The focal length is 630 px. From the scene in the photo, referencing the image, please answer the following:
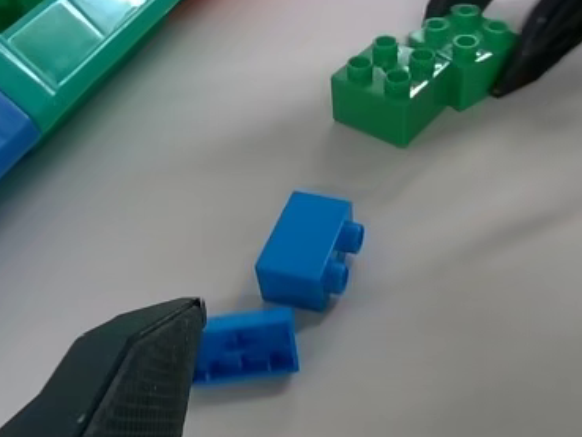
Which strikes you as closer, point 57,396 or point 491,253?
point 57,396

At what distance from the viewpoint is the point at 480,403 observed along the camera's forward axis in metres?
0.143

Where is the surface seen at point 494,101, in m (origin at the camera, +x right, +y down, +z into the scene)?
(0.076, -0.044, 0.230)

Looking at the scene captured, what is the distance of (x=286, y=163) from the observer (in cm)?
22.4

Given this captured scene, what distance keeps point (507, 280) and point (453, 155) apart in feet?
0.192

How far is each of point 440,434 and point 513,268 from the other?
0.188ft

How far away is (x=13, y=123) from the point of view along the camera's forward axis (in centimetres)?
20.0

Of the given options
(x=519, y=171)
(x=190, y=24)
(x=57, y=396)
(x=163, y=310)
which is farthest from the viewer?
(x=190, y=24)

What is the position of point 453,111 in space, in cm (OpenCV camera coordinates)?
(6.0, -4.0, 23.0)

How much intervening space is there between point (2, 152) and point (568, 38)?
0.193 m

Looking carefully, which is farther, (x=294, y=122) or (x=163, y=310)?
(x=294, y=122)

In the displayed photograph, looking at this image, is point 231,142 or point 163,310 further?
point 231,142

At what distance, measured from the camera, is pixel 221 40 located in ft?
0.946

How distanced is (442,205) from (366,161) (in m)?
0.035

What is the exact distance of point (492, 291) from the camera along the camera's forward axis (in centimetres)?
16.8

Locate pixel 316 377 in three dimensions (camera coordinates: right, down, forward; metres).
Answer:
(0.006, 0.041, 0.159)

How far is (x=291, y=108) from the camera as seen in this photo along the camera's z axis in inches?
9.74

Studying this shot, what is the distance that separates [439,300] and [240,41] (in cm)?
16.5

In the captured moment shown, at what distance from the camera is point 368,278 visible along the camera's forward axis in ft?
0.591

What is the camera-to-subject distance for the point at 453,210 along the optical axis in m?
0.194

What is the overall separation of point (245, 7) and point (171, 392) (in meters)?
0.251

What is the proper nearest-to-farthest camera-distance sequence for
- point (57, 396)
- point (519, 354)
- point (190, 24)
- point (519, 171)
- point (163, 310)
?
point (57, 396) → point (163, 310) → point (519, 354) → point (519, 171) → point (190, 24)

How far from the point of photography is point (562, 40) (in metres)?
0.222
